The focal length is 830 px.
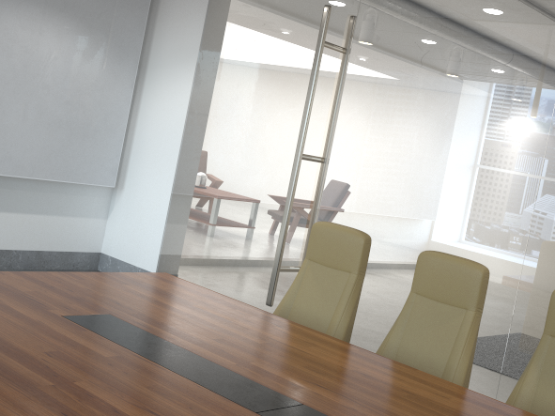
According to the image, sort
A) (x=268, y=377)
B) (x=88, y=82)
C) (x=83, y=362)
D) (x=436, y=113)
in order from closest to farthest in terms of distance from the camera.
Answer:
(x=83, y=362), (x=268, y=377), (x=436, y=113), (x=88, y=82)

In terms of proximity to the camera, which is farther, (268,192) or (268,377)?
(268,192)

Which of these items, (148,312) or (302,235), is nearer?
(148,312)

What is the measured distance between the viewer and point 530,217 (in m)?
6.12

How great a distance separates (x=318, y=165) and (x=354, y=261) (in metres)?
2.61

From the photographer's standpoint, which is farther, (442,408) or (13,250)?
(13,250)

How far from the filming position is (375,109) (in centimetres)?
712

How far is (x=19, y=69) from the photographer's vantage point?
813 centimetres

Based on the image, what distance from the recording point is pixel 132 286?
15.3ft

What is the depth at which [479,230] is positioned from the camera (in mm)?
6392

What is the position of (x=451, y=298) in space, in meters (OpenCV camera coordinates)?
(0.94, 0.49, 4.52)

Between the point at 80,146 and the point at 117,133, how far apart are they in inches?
19.0

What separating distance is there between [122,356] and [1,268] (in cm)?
578

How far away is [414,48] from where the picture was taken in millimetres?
6890

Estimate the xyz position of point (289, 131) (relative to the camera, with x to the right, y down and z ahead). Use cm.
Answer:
(12, -71, 775)

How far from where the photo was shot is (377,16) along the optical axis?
7161 millimetres

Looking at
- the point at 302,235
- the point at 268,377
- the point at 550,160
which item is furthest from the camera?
the point at 302,235

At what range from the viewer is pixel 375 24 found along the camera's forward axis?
283 inches

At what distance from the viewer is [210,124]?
847 cm

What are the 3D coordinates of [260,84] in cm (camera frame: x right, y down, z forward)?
(-16, -119, 804)

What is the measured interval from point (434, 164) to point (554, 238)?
3.85 feet

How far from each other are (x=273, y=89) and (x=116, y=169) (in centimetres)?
226

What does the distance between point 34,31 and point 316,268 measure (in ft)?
14.8
